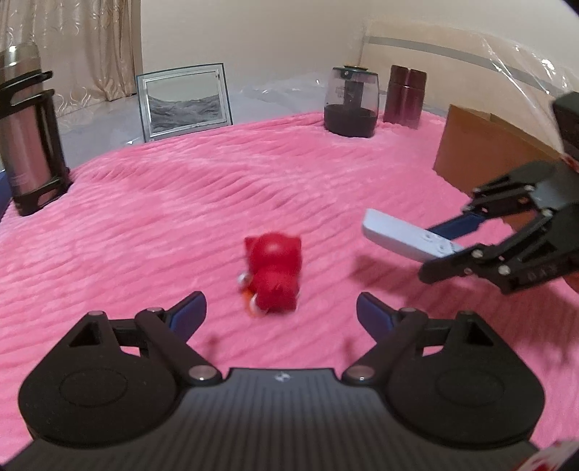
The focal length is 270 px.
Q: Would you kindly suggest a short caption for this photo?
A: Robot grippers above a cloth-covered surface
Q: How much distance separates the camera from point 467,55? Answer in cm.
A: 82.8
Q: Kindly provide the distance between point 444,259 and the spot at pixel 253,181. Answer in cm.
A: 23.9
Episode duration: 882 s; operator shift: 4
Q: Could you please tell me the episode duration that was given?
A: The episode duration given is 882 s.
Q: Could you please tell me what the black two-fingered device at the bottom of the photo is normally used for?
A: Gripping and picking up objects
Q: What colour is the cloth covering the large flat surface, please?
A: The cloth is pink.
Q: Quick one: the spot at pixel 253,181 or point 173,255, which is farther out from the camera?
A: spot at pixel 253,181
